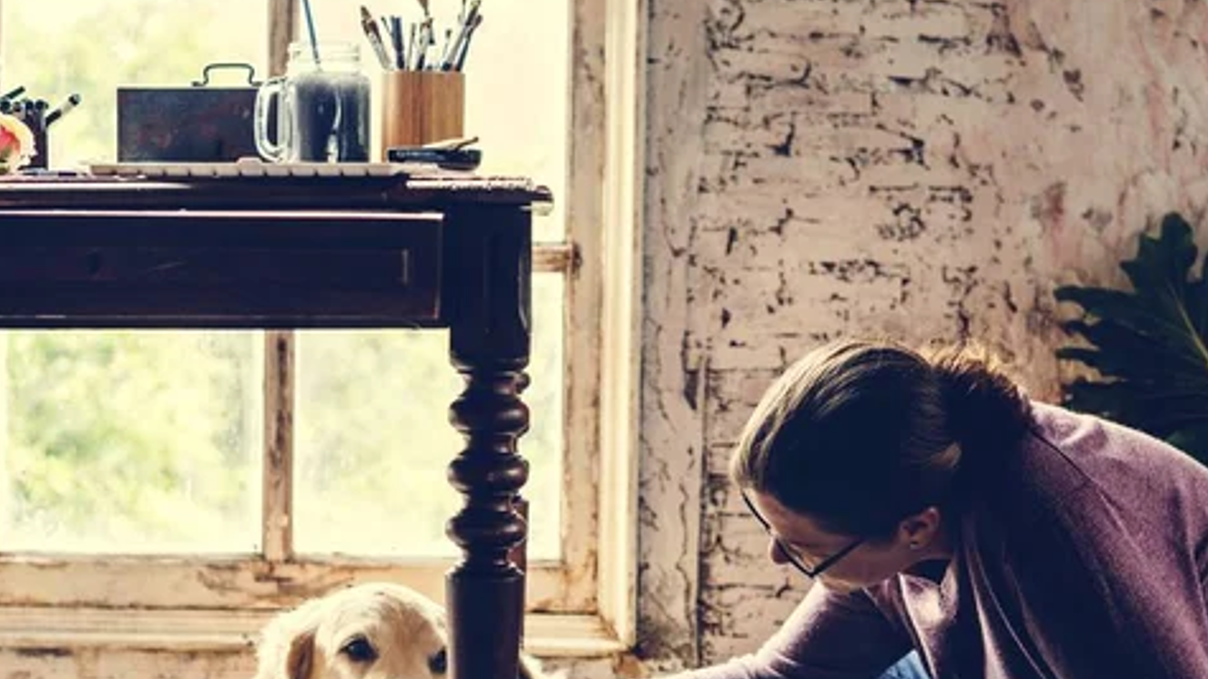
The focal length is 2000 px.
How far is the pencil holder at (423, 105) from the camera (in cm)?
259.4
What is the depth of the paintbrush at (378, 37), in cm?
268.4
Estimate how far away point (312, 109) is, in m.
2.318
